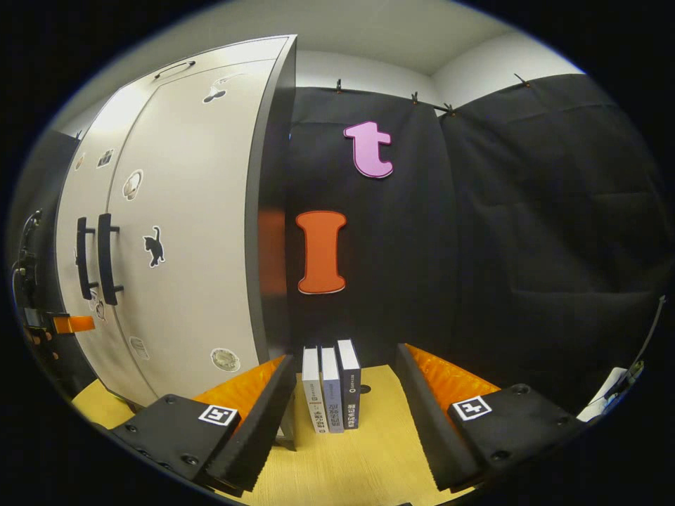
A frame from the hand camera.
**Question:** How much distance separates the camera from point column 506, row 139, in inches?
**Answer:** Roughly 21.5 in

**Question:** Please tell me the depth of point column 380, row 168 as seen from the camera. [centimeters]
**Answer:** Roughly 77.4 cm

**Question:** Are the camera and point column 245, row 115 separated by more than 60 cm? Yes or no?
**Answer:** No

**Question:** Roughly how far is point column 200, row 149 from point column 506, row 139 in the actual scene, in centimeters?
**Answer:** Roughly 92.5 cm

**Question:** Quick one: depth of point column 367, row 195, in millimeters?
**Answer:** Roughly 765 mm

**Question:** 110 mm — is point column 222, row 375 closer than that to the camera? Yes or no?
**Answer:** No

